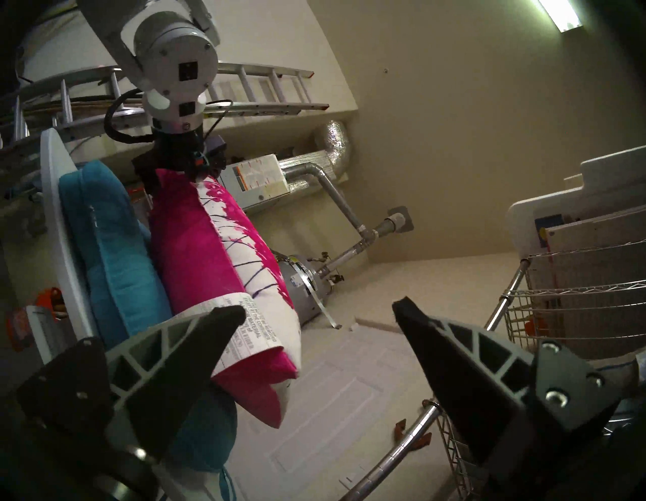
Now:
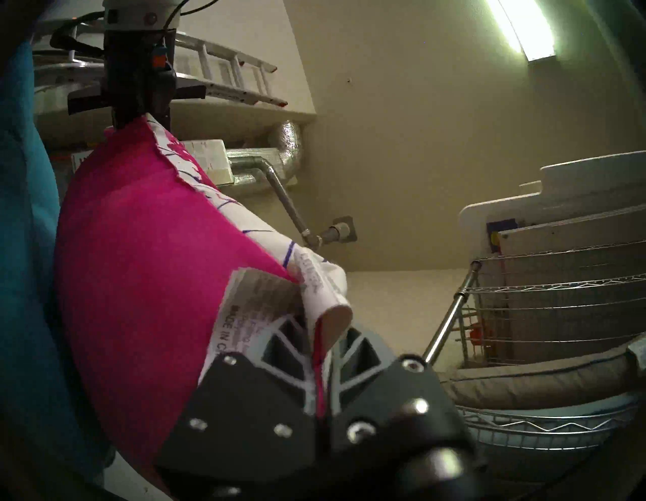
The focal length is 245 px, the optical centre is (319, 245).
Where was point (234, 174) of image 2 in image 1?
[289, 183]
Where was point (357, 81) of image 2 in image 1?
[394, 70]
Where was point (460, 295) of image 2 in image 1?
[505, 298]
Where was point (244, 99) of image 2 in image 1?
[288, 112]
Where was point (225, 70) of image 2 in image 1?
[265, 86]
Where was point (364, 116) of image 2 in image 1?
[407, 103]
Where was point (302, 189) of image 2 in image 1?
[354, 184]
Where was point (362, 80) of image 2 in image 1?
[399, 69]
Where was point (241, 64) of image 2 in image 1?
[280, 77]
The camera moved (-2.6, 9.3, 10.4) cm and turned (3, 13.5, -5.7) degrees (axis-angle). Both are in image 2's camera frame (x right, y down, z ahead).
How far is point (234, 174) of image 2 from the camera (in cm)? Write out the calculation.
In image 1: (289, 183)
Lens distortion: small
Without the rotation = (289, 183) rotated by (-3, -13.5, 5.7) degrees = (235, 188)
Disparity in y = 188 − 174 = 14 px
Pixels from centre = 188 − 245 = -57 px
Depth = (focal length × move down − pixels from centre × move ahead) ÷ disparity = (245 × 9.3 − (-57) × 10.4) ÷ 14 = (2278.5 − (-592.8)) ÷ 14 = 2871.3 ÷ 14 = 205.1 cm
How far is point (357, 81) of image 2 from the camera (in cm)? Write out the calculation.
In image 1: (394, 70)
Lens distortion: too large to triangulate
Estimated depth ≈ 213.5 cm
